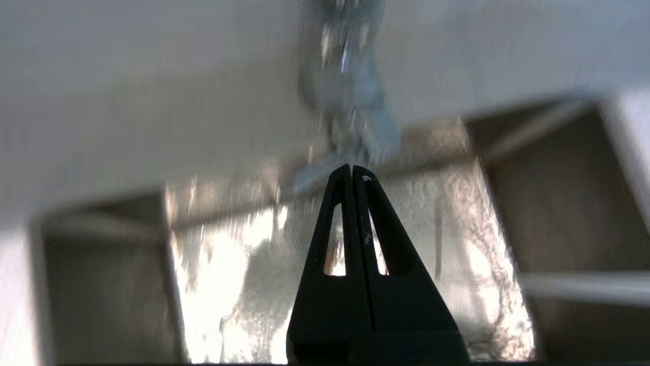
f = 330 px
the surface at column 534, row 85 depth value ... 0.298 metres
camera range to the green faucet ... no green faucet in this image
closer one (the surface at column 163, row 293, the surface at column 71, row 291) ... the surface at column 71, row 291
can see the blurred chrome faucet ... YES
